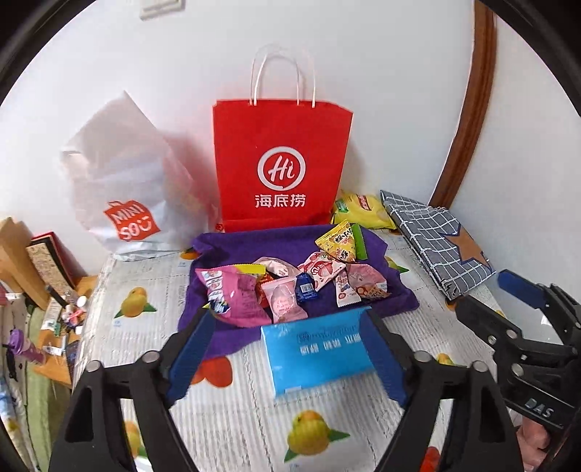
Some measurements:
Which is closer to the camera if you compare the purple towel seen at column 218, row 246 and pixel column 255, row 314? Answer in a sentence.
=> Of the two, the purple towel seen at column 218, row 246 and pixel column 255, row 314, the one nearest the camera is pixel column 255, row 314.
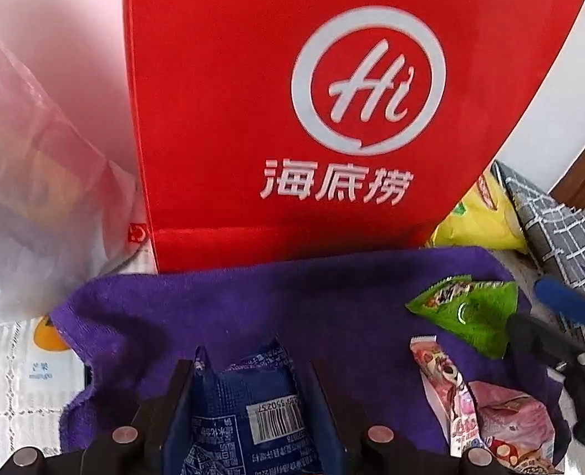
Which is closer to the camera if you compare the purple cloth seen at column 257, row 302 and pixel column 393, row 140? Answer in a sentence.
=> Of the two, the purple cloth seen at column 257, row 302 and pixel column 393, row 140, the one nearest the camera is pixel column 393, row 140.
